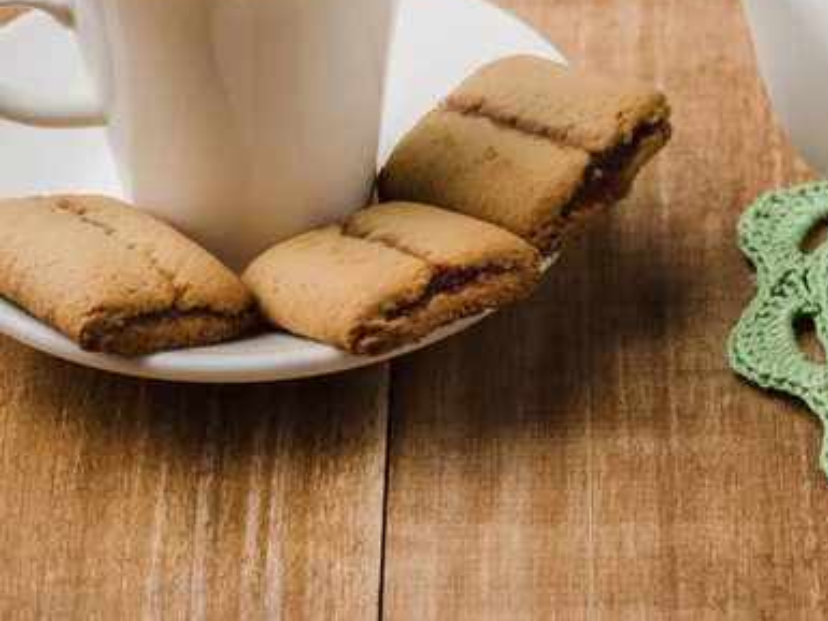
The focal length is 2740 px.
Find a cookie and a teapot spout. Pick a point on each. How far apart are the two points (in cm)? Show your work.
Cookie: pixel (390, 276), depth ≈ 59.2 cm
Teapot spout: pixel (796, 22), depth ≈ 61.3 cm
Offset in the image plane ≈ 10.5 cm
Depth offset = 61.3 − 59.2 = 2.1 cm
Straight-line distance = √(offset in the image plane² + depth offset²) = √(10.5² + 2.1²) = 10.7 cm
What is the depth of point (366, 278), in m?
0.592
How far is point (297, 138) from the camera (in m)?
0.625
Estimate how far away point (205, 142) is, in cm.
61.9
